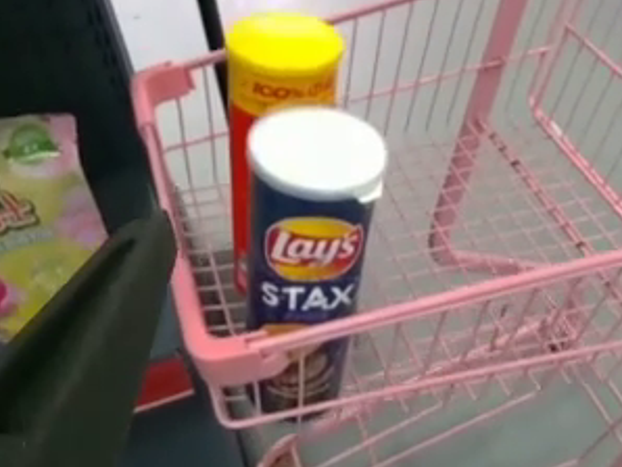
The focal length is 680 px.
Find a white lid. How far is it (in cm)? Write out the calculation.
Position in the image: (316, 151)
Opposite edges: (247, 150), (384, 155)
Span in the image = √((384 - 247)² + (155 - 150)²) = 137 px
Physical span ≈ 6.4 cm
Depth = focal length × physical span / span in the image = 680 × 6.4 / 137 = 31.8 cm
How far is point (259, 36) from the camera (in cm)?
39.2
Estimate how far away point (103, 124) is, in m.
0.764
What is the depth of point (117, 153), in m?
0.793
